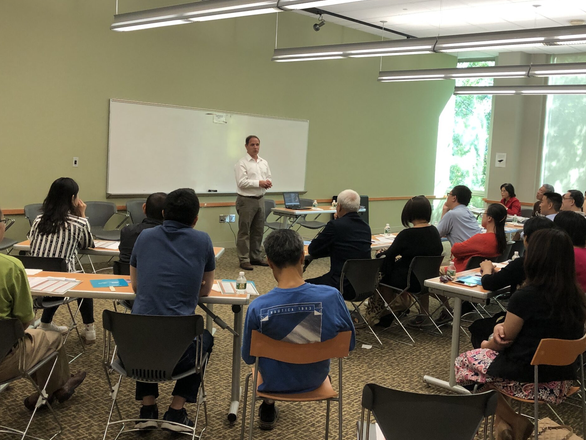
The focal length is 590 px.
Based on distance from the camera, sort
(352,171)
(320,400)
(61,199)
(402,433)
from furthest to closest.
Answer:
(352,171), (61,199), (320,400), (402,433)

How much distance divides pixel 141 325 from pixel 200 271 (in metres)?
0.47

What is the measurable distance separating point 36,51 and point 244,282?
14.6 feet

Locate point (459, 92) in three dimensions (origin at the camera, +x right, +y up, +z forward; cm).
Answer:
(321, 246, 1127)

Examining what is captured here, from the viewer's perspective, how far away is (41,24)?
6.46 meters

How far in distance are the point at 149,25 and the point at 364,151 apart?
5.19 m

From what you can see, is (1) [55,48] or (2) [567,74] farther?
(2) [567,74]

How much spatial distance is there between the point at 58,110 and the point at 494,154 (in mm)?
8598

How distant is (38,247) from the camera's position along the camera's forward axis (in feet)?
13.6

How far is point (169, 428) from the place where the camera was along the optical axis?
3.18 metres

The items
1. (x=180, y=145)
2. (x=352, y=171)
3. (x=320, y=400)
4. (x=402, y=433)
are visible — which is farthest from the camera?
(x=352, y=171)

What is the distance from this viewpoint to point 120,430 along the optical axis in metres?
3.24

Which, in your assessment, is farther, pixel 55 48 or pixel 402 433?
pixel 55 48

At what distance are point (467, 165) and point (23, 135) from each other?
906 cm

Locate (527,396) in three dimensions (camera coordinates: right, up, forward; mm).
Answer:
(1190, -893, 3010)

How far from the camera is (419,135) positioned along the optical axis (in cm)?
1163

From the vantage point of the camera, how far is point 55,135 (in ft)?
22.1

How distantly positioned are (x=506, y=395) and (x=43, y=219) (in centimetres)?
319

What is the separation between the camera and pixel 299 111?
9.36 meters

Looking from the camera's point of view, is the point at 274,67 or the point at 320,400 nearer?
the point at 320,400

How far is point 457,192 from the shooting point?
581 centimetres

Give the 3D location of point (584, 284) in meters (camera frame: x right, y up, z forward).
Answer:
(1.93, -0.42, 3.90)

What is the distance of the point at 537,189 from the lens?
11.9m
